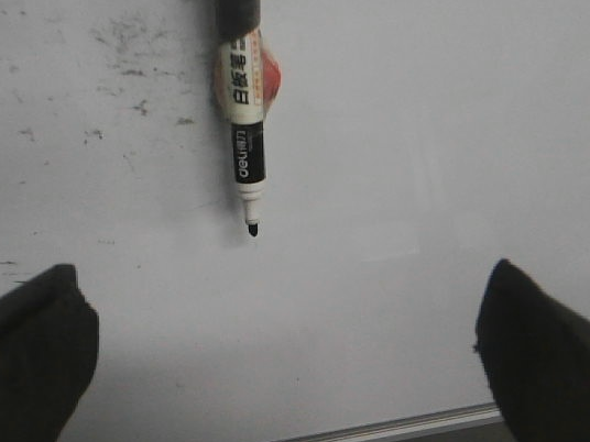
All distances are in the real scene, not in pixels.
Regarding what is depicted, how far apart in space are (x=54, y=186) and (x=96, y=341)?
16.9 centimetres

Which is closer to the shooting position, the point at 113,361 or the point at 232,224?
the point at 232,224

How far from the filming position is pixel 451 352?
33.3cm

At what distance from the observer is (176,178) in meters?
0.257

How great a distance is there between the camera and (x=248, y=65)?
21.4 centimetres

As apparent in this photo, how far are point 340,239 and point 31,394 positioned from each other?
0.214m

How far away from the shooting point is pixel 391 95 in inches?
10.08

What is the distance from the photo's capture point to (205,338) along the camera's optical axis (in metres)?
0.301

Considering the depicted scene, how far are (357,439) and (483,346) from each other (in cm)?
26.8

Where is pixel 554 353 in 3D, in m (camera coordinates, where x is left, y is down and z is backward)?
(-0.040, 0.021, -0.087)

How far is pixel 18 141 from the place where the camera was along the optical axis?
0.237 m

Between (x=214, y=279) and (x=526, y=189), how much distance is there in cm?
17.3

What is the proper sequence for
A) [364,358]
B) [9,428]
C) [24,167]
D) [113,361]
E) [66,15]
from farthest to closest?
[364,358] → [113,361] → [24,167] → [66,15] → [9,428]

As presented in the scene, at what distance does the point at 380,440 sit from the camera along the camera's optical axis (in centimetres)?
35.6

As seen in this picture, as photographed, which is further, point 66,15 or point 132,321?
point 132,321

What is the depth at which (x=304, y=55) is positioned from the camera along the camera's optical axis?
0.242 meters

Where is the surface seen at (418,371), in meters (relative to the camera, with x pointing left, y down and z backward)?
(-0.075, 0.091, -0.336)

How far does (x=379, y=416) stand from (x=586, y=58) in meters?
0.236

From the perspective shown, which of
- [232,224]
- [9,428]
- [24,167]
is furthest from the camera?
[232,224]

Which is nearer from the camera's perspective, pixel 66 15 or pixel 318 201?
pixel 66 15

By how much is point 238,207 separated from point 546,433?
0.198m

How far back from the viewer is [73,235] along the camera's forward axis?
10.29 inches

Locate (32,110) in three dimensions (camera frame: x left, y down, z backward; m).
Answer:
(0.114, -0.048, -0.233)
